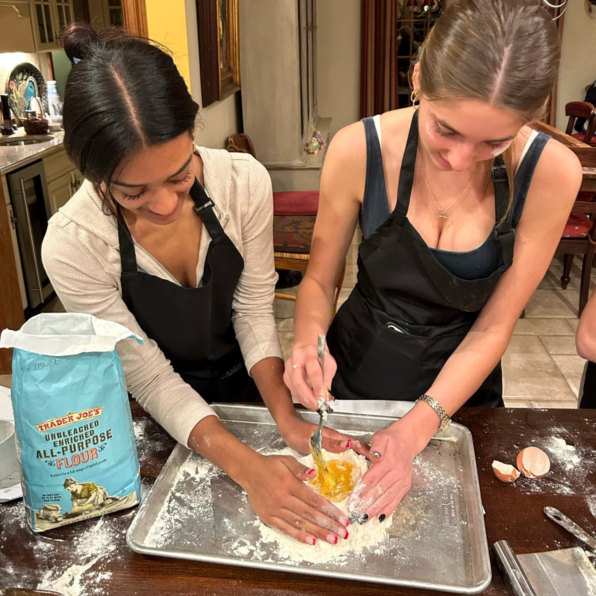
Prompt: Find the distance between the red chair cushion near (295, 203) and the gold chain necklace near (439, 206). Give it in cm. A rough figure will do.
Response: 167 cm.

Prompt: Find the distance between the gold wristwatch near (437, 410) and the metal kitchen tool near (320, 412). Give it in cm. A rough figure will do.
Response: 17 cm.

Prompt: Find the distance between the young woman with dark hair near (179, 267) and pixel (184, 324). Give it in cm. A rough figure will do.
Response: 9 cm.

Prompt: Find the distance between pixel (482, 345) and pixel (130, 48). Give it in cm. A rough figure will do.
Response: 63 cm.

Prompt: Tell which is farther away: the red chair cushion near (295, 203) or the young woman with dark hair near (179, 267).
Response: The red chair cushion.

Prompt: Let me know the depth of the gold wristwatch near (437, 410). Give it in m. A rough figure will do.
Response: 1.25 m.

